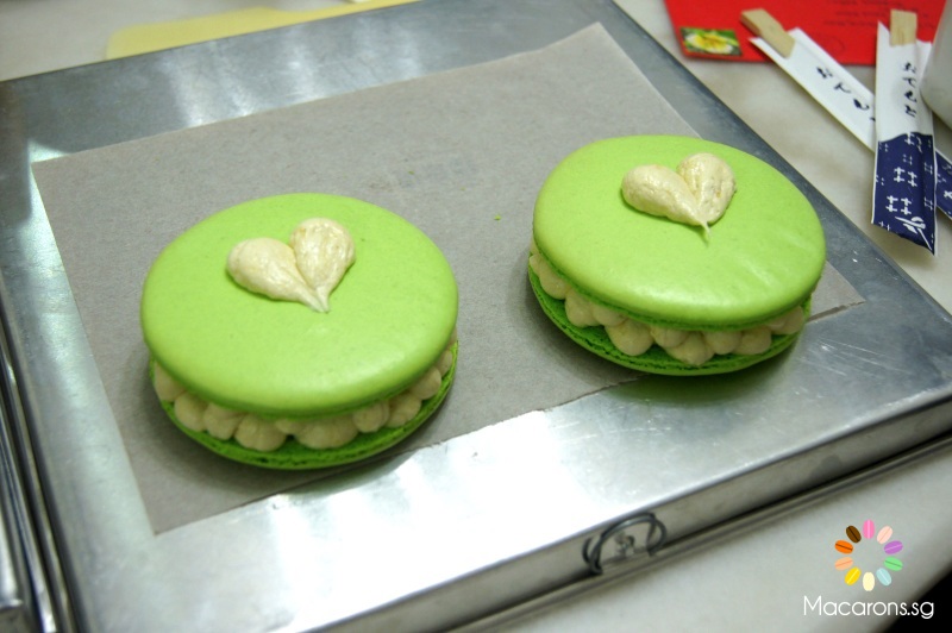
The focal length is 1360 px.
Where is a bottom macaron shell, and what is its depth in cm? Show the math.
Location: (320, 457)
Edge pixels: (185, 433), (442, 402)
Apparent span = √((442 − 185)² + (433 − 402)²) = 259 px
Physical span ≈ 9.4 cm
Distance = focal length × physical span ÷ apparent span = 1360 × 9.4 ÷ 259 = 49.4 cm
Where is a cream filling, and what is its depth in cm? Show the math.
Location: (300, 430)
Edge pixels: (179, 420), (438, 392)
Apparent span = √((438 − 179)² + (420 − 392)²) = 261 px
Physical span ≈ 9.4 cm
Distance = focal length × physical span ÷ apparent span = 1360 × 9.4 ÷ 261 = 49.0 cm
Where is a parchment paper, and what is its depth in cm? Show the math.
Location: (396, 169)
Edge pixels: (87, 318), (688, 133)
Apparent span = √((688 − 87)² + (318 − 133)²) = 629 px
Physical span ≈ 28.5 cm
Distance = focal length × physical span ÷ apparent span = 1360 × 28.5 ÷ 629 = 61.6 cm
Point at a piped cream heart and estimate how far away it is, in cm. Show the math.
Location: (295, 263)
Edge pixels: (229, 273), (354, 254)
Apparent span = √((354 − 229)² + (273 − 254)²) = 126 px
Physical span ≈ 4.7 cm
Distance = focal length × physical span ÷ apparent span = 1360 × 4.7 ÷ 126 = 50.7 cm
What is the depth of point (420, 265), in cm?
52.3
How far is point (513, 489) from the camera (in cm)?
49.8
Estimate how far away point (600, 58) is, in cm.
71.3
